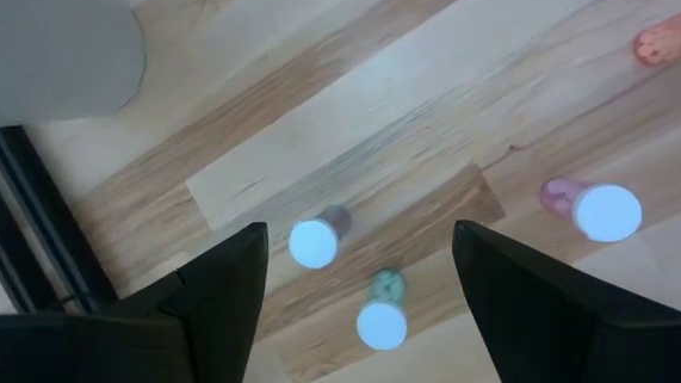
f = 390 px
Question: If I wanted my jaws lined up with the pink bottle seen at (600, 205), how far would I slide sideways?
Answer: 11.6 centimetres to the right

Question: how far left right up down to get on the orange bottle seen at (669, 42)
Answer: 18.3 centimetres to the right / 5.1 centimetres up

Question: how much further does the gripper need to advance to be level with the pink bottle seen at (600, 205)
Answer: 6.3 centimetres

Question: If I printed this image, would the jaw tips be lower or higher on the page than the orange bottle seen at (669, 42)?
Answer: lower

